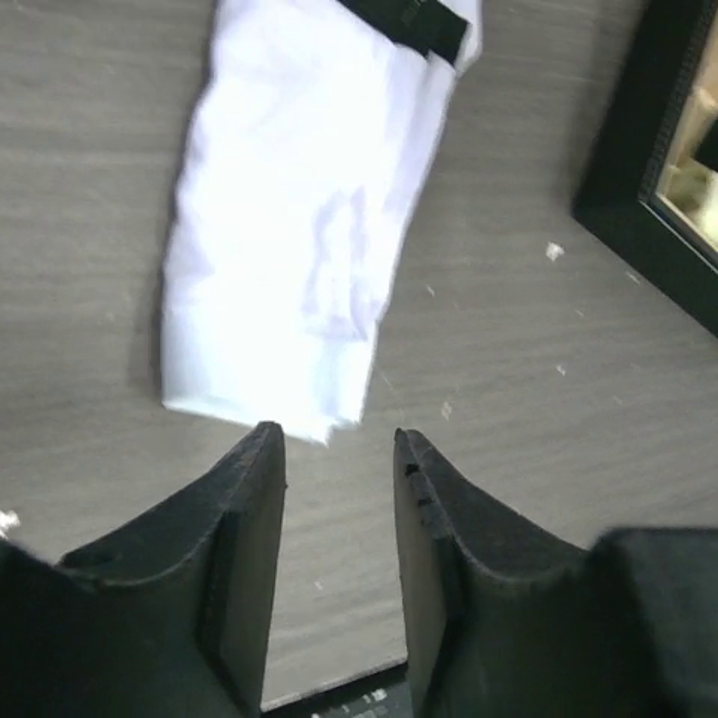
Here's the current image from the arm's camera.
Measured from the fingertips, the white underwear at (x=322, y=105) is 15.4 cm away.
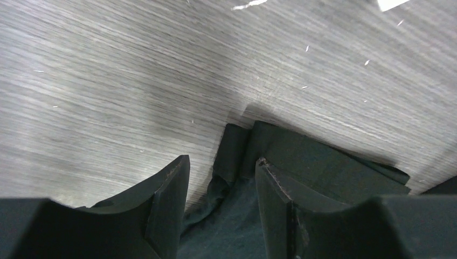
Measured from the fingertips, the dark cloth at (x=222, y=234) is 9.1 cm away.
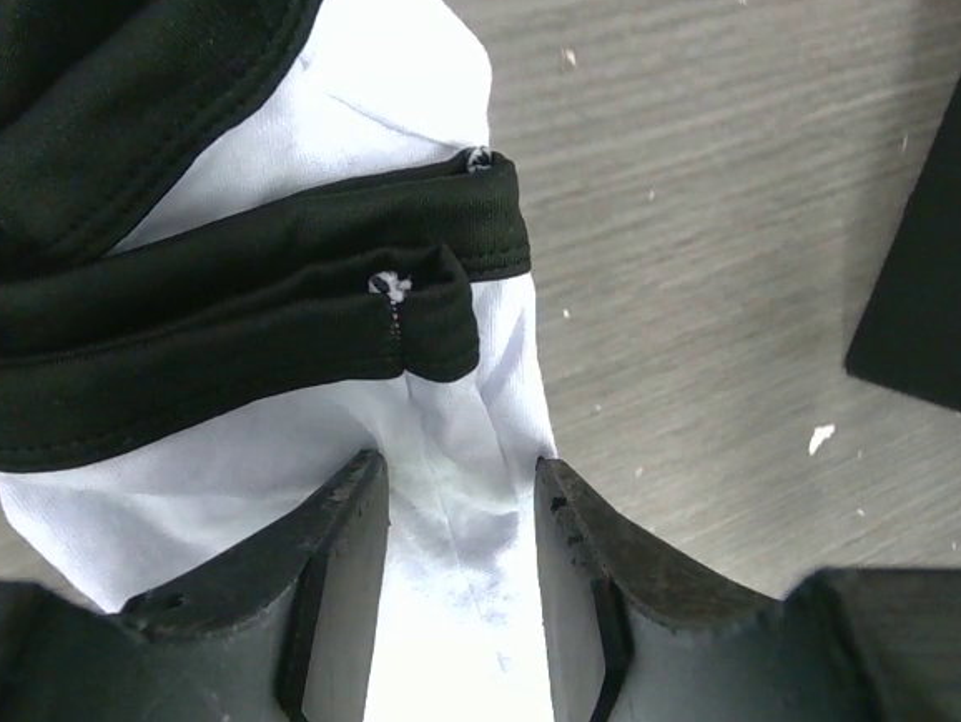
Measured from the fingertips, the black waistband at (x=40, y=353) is 7.8 cm away.
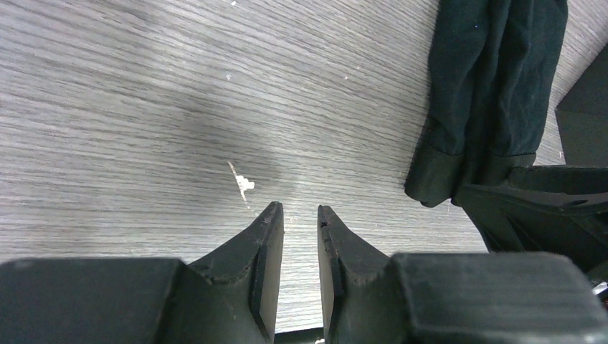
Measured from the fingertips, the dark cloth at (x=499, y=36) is 15.5 cm away.
